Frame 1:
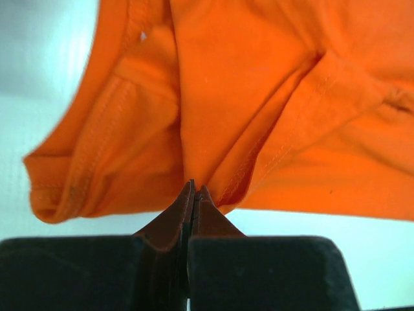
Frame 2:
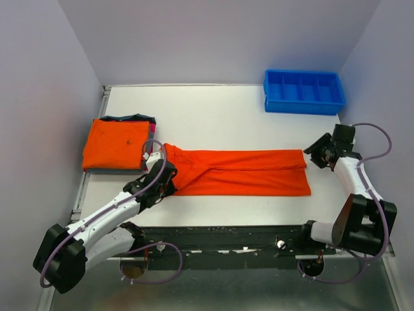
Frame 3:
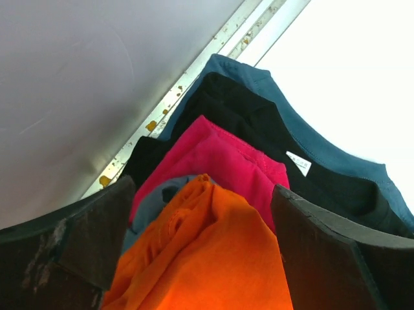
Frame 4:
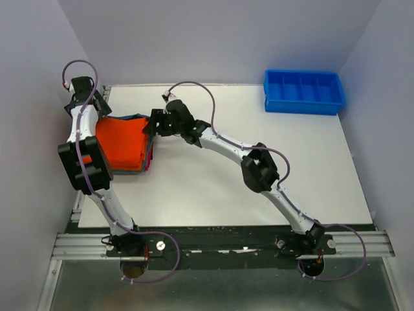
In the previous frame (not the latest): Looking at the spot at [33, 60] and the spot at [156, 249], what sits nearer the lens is the spot at [33, 60].
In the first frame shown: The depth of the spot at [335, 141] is 21 centimetres.
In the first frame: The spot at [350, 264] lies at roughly 27 centimetres from the camera.
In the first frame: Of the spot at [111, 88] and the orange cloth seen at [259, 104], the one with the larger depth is the orange cloth seen at [259, 104].
